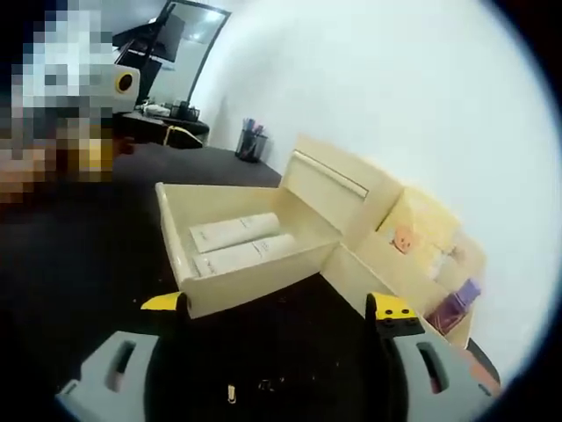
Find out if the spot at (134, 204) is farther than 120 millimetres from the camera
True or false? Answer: True.
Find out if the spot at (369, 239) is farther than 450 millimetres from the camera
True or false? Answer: False.
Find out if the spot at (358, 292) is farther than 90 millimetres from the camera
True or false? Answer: True.
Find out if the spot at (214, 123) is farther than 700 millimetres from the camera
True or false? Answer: True.
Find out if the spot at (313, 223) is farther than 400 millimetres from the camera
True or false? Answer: False.
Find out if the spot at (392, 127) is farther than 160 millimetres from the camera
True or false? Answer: True.
